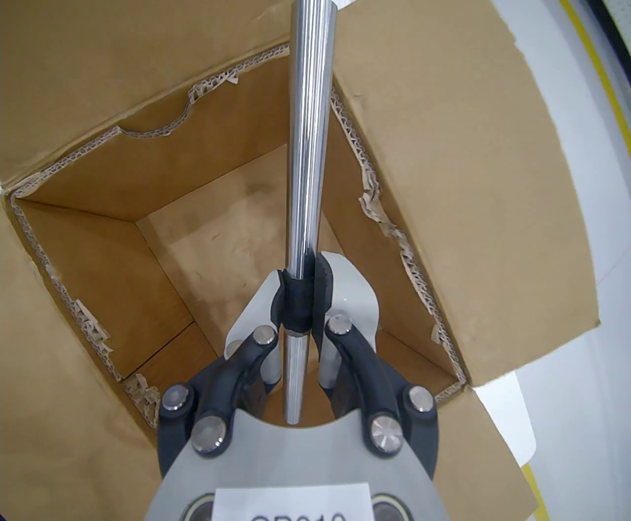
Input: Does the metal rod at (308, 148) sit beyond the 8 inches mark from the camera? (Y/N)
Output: N
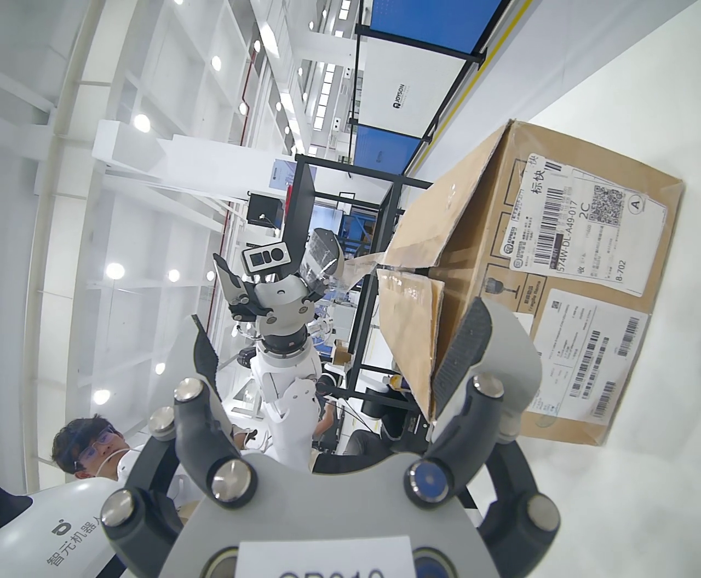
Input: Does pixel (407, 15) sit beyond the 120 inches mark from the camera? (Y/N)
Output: N
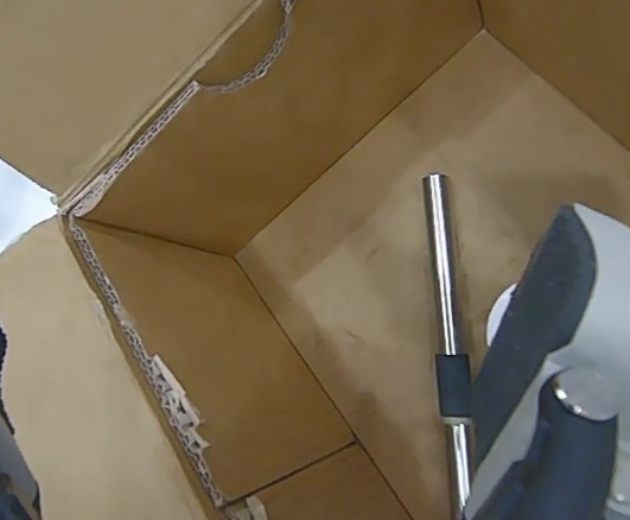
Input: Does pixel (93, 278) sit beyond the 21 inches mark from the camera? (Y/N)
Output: N
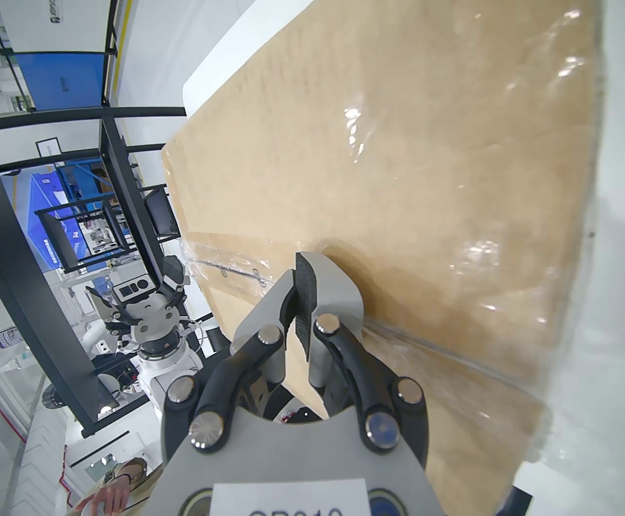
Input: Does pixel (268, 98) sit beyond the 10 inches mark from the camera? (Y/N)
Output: N
